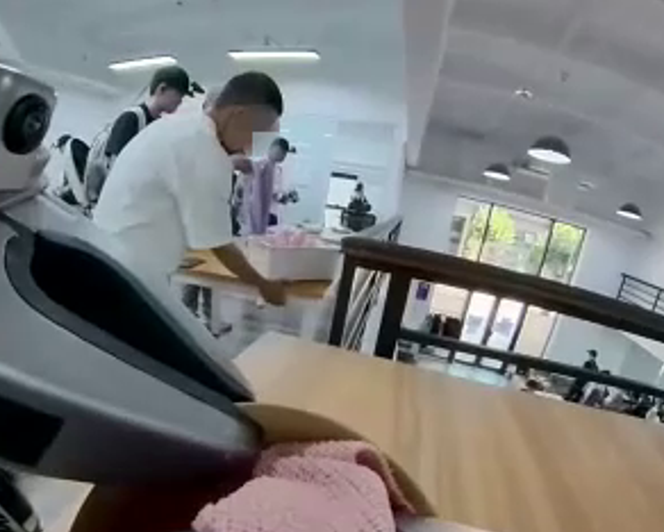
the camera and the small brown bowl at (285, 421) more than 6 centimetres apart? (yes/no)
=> yes
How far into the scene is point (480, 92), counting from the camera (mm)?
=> 5018
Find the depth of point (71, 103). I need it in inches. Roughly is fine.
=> 203
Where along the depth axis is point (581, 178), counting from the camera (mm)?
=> 5822
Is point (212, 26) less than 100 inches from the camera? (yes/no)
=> no
